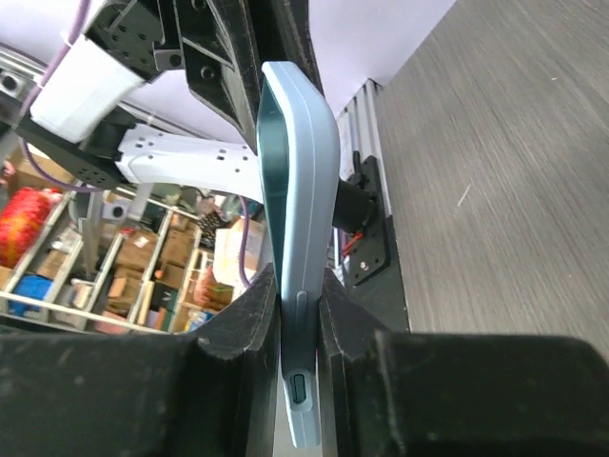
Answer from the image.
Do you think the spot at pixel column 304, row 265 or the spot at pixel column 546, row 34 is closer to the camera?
The spot at pixel column 304, row 265
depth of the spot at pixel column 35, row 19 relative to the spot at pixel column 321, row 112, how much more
53.1cm
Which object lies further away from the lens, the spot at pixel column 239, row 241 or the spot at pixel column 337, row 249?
The spot at pixel column 239, row 241
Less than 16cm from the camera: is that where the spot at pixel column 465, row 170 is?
No
